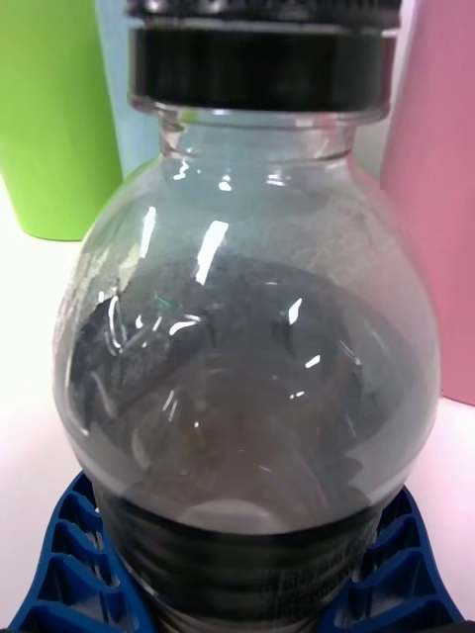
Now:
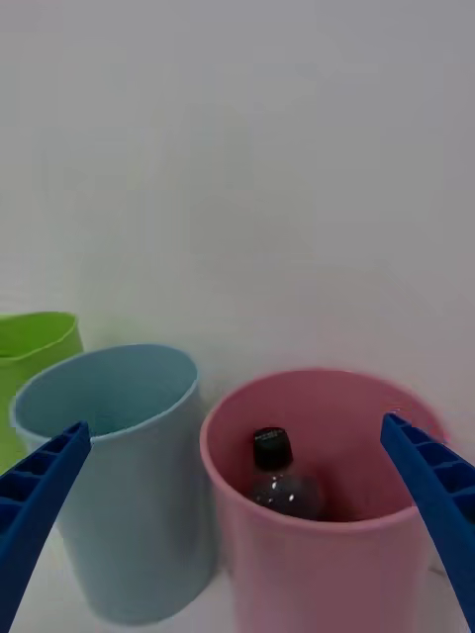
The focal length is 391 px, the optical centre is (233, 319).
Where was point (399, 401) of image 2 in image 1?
out of view
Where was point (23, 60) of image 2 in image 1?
out of view
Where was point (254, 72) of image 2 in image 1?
out of view
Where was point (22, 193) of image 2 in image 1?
out of view
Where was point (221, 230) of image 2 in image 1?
out of view
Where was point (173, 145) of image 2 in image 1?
out of view
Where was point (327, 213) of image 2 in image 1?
out of view
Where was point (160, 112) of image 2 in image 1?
out of view
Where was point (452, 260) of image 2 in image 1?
out of view
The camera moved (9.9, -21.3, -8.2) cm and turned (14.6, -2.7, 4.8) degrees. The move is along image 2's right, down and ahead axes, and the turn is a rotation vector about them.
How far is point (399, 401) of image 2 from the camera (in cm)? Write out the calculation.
Match in image 1: out of view, so can't triangulate
Estimated depth ≈ 30.0 cm
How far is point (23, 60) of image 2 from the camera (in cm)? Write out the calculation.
Match in image 1: out of view, so can't triangulate
Estimated depth ≈ 44.2 cm
